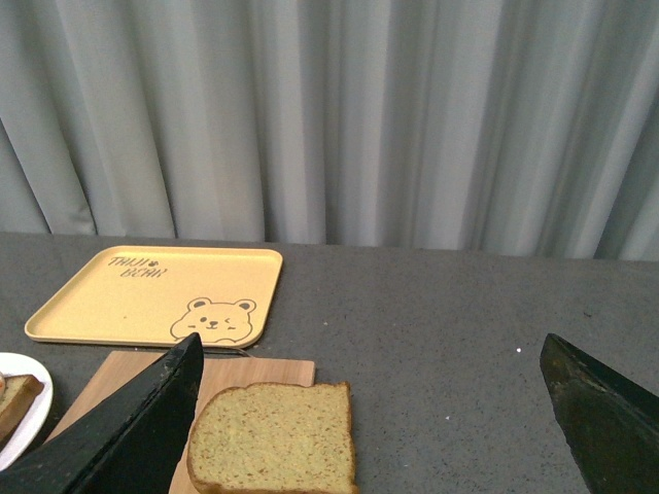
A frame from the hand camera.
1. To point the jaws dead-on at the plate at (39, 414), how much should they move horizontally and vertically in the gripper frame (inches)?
left: 11.4, down: 10.4
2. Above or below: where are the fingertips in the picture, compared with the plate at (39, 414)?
above
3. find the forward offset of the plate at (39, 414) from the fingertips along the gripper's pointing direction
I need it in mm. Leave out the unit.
184
